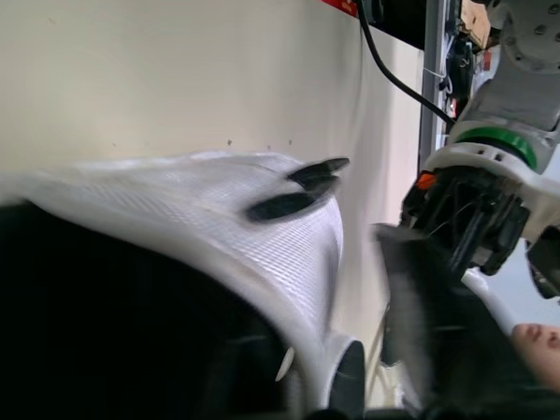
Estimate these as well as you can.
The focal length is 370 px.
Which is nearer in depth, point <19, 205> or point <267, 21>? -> Point <19, 205>.
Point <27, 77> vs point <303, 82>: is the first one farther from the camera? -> Nope.
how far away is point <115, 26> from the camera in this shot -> 11.8cm.
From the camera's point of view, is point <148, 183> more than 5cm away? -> Yep.
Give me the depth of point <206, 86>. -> 15.8cm.
